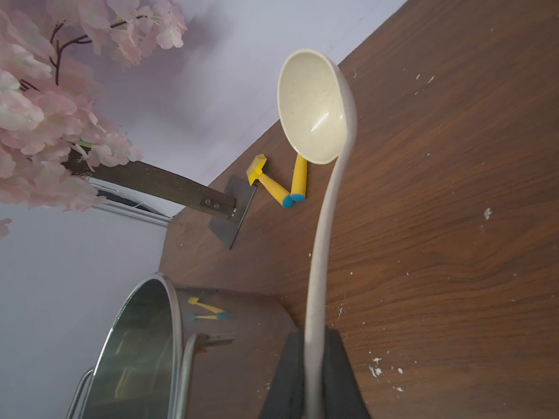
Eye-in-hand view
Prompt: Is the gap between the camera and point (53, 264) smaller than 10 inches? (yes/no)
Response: no

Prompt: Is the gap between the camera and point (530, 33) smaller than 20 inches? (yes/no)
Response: yes

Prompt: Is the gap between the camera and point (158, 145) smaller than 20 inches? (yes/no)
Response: no

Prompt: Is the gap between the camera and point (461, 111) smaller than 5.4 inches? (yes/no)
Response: no

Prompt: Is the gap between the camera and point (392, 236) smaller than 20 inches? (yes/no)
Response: yes

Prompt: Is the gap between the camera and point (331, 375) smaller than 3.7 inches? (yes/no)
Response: yes

